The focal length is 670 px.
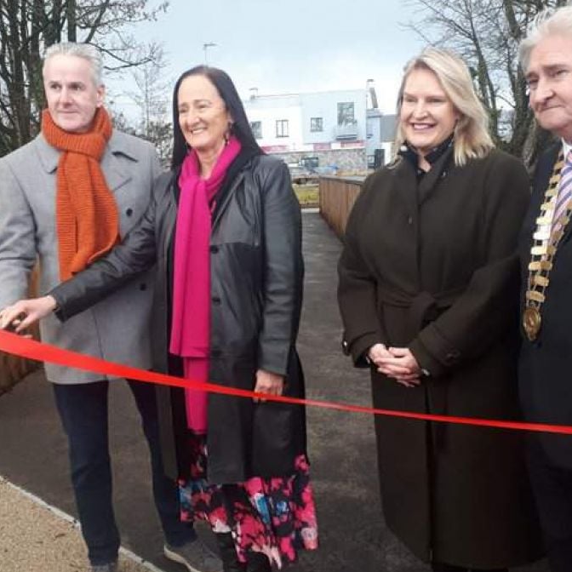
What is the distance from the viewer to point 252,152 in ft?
7.89

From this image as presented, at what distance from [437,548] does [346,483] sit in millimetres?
1409

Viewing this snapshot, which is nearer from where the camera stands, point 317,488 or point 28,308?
point 28,308

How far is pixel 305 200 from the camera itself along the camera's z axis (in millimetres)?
26996

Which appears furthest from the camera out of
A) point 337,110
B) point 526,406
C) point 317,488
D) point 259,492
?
point 337,110

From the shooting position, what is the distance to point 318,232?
1658cm

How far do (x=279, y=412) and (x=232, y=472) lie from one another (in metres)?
0.27

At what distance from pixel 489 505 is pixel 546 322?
30.9 inches

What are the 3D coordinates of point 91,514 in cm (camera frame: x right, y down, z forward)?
(-79, 93, 272)

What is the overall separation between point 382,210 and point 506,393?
76cm

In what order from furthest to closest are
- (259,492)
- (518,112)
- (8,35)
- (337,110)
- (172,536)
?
(337,110), (518,112), (8,35), (172,536), (259,492)

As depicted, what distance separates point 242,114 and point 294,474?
1.33m

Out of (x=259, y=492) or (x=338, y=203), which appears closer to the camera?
(x=259, y=492)

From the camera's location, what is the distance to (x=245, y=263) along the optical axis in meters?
2.31

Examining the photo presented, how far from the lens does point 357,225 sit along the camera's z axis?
2.51 meters

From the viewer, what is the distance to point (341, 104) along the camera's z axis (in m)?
59.8

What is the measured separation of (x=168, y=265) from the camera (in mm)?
2418

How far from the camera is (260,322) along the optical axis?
2.37 meters

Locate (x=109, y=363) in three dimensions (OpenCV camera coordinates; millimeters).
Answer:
(-632, 275, 2395)

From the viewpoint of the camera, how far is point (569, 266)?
1.80 metres

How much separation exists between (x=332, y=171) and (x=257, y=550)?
53.5m

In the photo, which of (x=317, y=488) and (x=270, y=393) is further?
(x=317, y=488)

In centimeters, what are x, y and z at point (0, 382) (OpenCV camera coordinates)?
(-228, 77, 534)
